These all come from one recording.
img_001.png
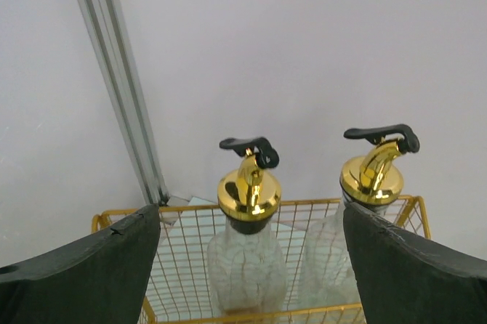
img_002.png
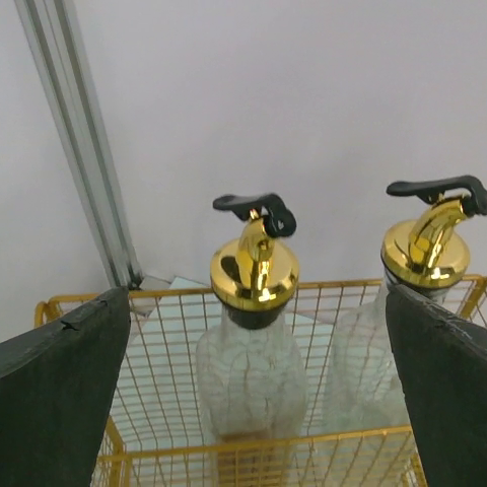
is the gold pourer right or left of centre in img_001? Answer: Right
